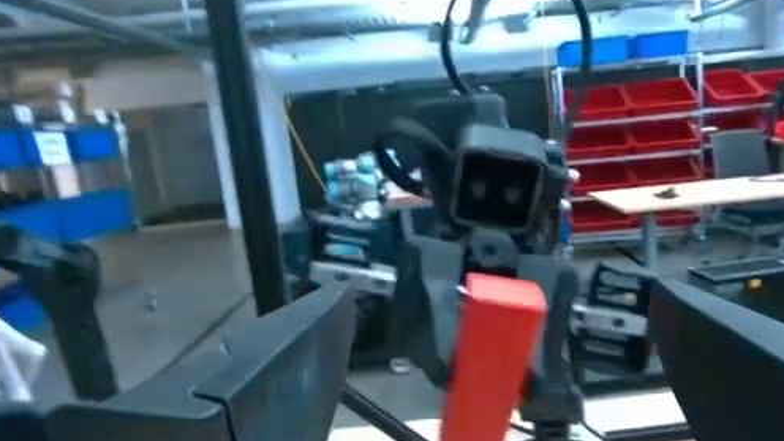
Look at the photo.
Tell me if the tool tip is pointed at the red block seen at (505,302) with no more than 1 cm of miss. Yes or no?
no

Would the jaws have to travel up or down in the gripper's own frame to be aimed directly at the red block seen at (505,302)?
down

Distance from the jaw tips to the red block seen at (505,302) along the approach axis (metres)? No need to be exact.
0.04 m

